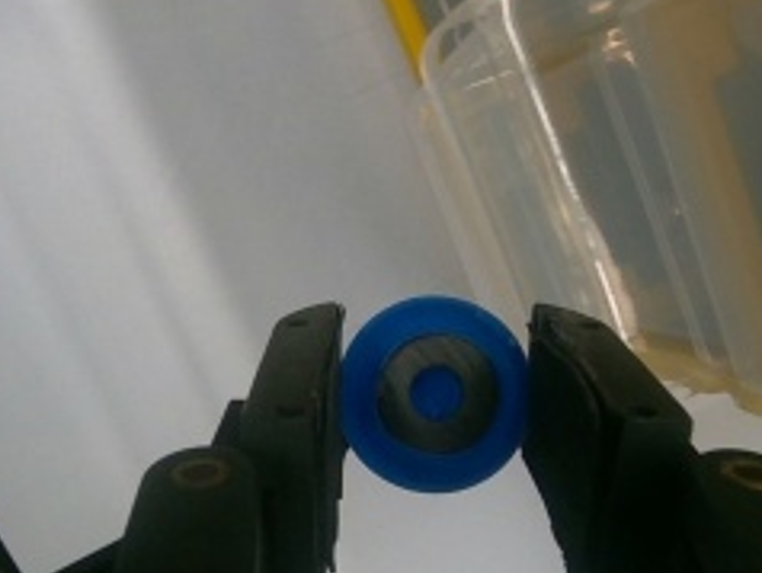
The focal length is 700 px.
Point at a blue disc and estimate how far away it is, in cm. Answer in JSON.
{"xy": [433, 363], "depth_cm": 9.1}
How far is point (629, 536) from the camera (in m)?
0.08
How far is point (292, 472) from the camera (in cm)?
7.5
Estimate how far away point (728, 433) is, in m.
0.46
